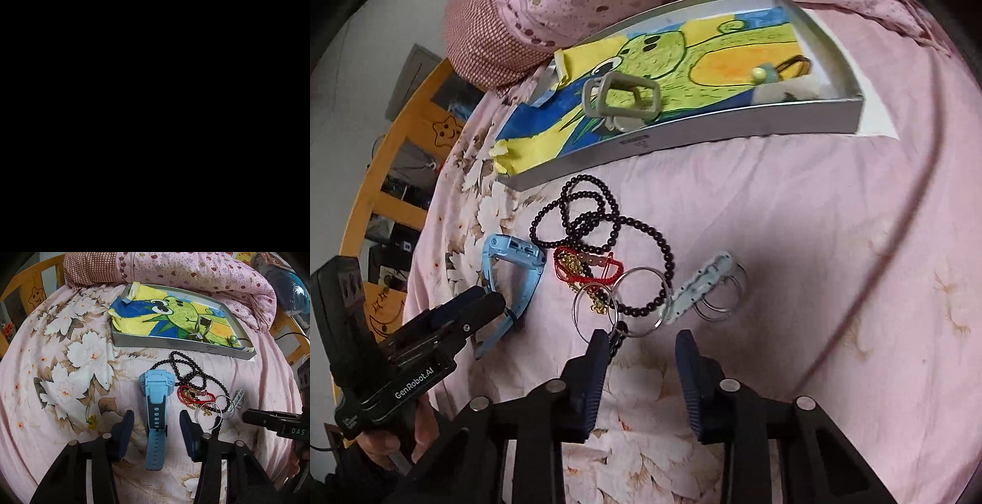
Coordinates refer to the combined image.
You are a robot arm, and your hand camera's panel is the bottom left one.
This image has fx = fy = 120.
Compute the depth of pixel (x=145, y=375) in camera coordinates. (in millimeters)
Approx. 131 millimeters.
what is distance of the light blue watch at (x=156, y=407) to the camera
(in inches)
Approx. 4.8 inches.
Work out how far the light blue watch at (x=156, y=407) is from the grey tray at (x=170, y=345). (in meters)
Approx. 0.124 meters.
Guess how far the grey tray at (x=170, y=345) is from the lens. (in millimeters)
Approx. 202 millimeters.
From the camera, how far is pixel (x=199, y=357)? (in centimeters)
Approx. 21.8 centimeters.
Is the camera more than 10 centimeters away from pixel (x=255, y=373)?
Yes.
